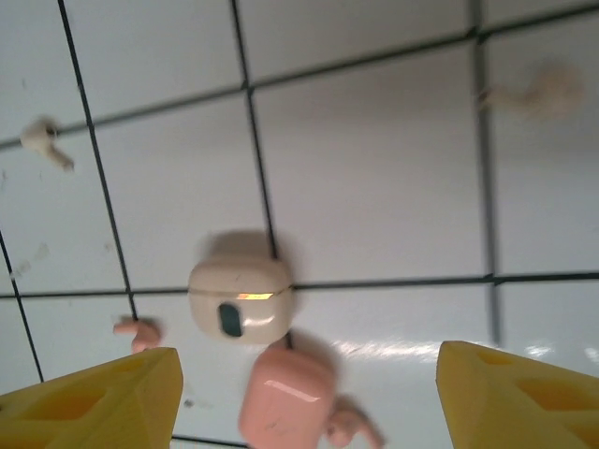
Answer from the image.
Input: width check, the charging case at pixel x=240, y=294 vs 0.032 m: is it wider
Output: Yes
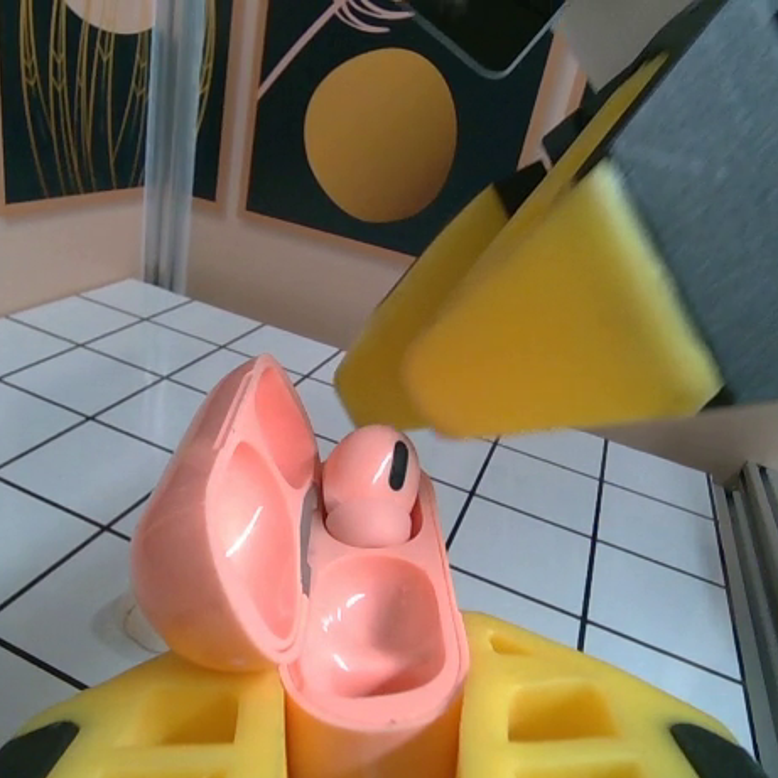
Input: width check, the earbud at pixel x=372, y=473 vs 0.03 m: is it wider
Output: No
